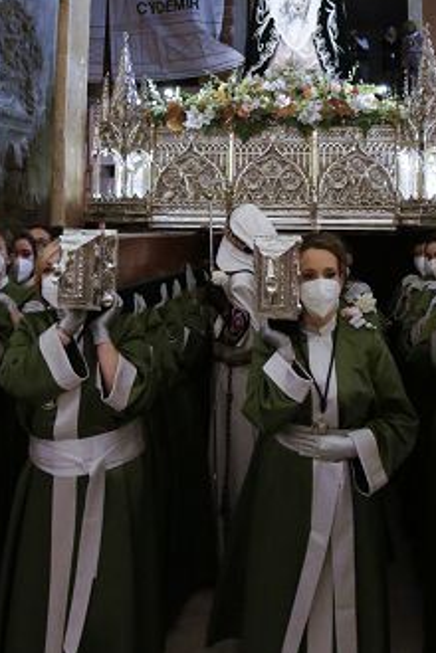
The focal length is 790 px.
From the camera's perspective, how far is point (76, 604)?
3010 millimetres

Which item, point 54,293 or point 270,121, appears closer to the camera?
point 54,293

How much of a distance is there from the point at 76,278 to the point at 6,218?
13.8 feet

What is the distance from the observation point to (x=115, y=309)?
2.95 meters

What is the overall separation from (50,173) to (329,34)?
11.9ft

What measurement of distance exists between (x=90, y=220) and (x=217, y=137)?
4.88ft

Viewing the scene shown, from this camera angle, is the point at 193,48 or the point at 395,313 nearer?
the point at 395,313

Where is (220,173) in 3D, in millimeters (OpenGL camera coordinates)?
(25, 1419, -7118)

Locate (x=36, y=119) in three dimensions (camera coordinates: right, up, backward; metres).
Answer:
(-1.67, 1.90, -7.05)

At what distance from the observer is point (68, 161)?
7.60 meters

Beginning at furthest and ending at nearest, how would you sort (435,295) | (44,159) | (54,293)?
1. (44,159)
2. (435,295)
3. (54,293)

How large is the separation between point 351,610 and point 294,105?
4.86 m

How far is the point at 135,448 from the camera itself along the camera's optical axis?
10.4 ft

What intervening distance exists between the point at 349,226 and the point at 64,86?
10.2 ft

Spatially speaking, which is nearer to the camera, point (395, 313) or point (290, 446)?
point (290, 446)

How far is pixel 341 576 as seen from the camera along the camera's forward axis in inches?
114

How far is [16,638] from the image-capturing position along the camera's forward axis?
3.09 m

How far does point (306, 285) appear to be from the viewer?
2795mm

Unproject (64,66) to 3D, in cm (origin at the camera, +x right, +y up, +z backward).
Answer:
(-153, 258, -751)

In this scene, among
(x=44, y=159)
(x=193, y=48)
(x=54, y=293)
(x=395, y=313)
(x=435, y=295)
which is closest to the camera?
(x=54, y=293)

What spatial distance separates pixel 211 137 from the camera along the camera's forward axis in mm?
7101

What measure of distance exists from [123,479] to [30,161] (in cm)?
457

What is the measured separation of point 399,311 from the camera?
19.1ft
